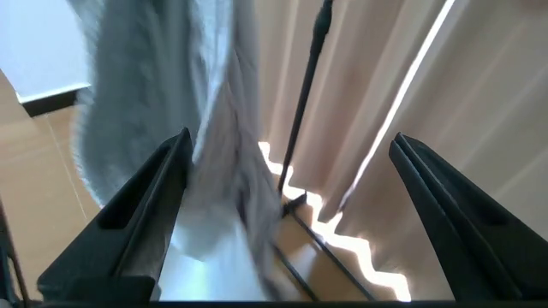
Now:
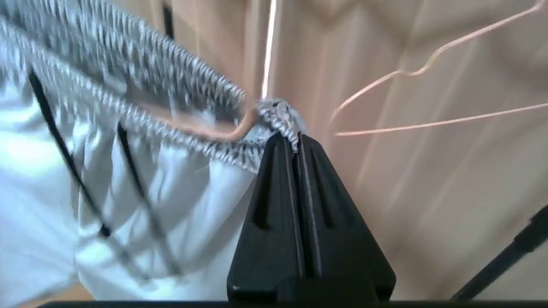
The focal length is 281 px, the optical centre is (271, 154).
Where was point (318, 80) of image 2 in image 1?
[490, 81]
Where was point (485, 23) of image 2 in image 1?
out of view
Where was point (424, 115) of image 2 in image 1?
out of view
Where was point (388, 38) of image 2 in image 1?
out of view
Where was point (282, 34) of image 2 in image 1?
[463, 17]
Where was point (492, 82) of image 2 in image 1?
out of view
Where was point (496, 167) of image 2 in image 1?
out of view
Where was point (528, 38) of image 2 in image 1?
out of view
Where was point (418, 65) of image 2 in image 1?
out of view
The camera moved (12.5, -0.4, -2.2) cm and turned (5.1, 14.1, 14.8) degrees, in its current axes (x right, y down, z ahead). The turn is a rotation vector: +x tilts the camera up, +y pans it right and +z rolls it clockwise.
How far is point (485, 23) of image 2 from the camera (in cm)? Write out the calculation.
In image 1: out of view, so can't triangulate
Depth by eye ≈ 45.5 cm
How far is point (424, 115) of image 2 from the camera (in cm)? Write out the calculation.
In image 1: out of view, so can't triangulate
Depth by eye ≈ 58.9 cm
